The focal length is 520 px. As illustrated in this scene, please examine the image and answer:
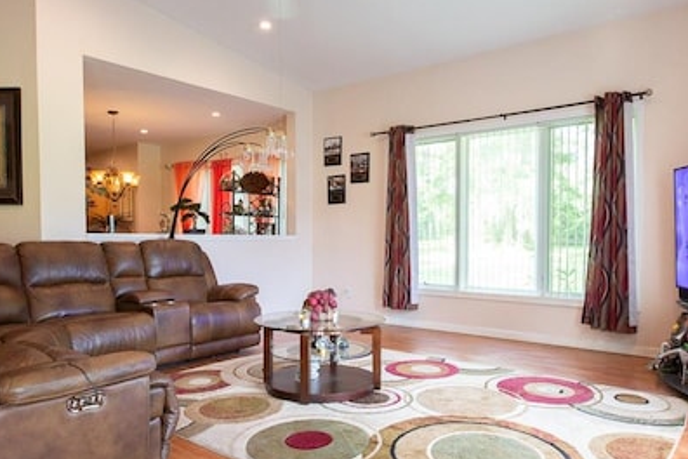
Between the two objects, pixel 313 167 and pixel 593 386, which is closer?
pixel 593 386

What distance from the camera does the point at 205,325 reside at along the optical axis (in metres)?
4.39

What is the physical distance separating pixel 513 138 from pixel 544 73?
2.32 ft

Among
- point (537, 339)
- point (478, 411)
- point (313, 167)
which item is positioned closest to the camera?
point (478, 411)

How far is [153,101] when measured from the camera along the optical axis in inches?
251

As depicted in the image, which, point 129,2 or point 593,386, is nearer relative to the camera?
point 593,386

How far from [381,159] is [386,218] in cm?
74

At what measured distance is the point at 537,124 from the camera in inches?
199

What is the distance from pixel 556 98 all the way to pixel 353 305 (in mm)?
3393

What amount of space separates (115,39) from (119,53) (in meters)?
0.13

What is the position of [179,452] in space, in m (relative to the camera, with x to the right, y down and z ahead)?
(-0.82, 1.11, 2.68)

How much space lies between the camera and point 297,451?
2651 millimetres

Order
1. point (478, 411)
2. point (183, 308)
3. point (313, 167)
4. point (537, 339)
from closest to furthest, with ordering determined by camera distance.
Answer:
point (478, 411), point (183, 308), point (537, 339), point (313, 167)

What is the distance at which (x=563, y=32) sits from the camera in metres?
4.76

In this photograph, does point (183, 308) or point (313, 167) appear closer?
point (183, 308)

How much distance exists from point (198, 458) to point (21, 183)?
10.2 feet

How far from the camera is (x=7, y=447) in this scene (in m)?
1.84

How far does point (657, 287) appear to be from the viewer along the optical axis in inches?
174

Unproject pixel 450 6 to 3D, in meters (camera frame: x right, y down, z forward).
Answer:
(0.95, -1.98, 4.41)

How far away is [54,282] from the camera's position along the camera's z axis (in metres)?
4.08

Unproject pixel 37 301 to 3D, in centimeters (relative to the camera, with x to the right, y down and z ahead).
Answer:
(-225, 52, 389)

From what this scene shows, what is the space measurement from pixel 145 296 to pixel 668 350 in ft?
13.3

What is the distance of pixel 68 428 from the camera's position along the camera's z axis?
196cm
